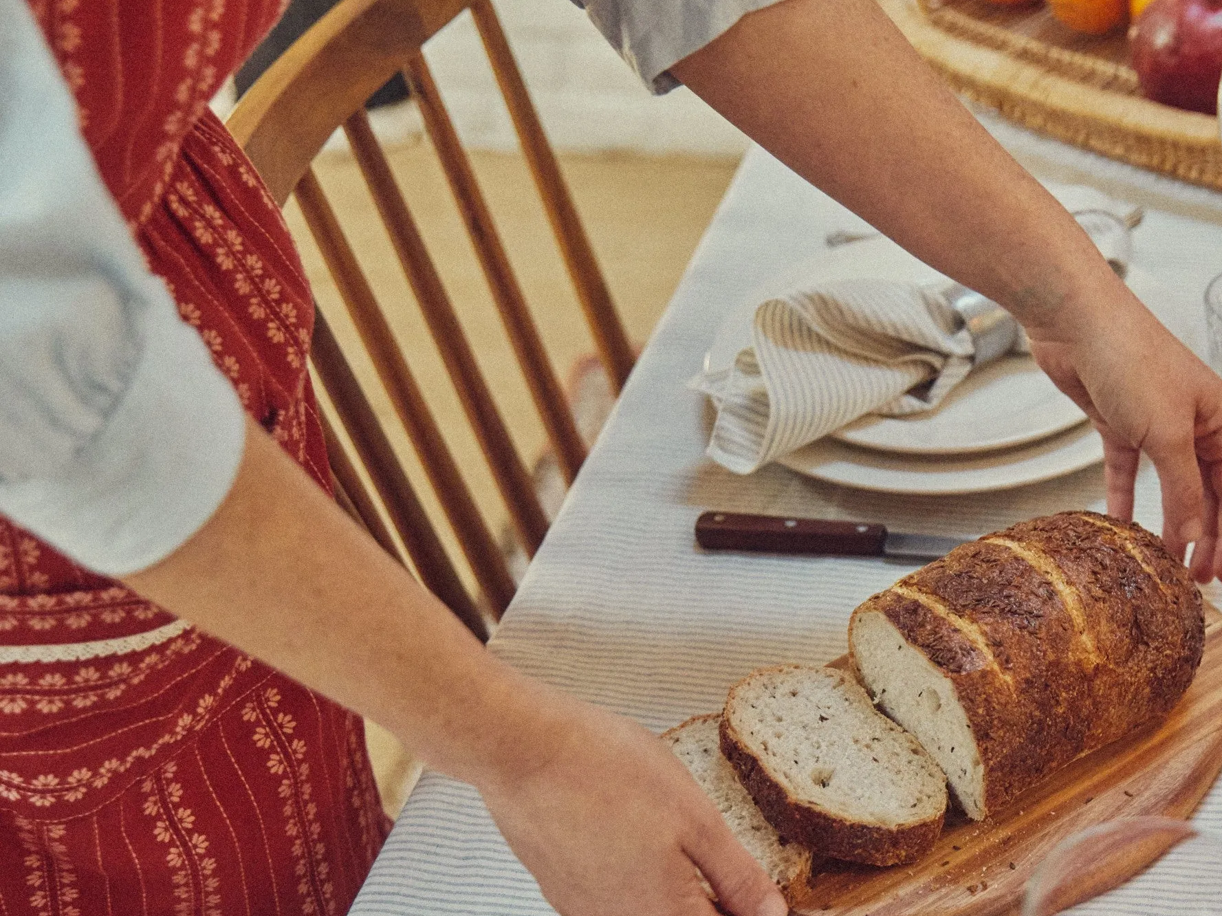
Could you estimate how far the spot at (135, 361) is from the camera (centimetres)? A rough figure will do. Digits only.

95

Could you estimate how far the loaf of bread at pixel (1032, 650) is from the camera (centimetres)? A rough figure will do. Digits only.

129

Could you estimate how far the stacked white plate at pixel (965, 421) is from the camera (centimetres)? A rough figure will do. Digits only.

153

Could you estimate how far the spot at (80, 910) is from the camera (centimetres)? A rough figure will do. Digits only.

139

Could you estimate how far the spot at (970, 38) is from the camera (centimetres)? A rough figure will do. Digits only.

192

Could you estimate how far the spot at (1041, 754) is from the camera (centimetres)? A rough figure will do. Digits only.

129

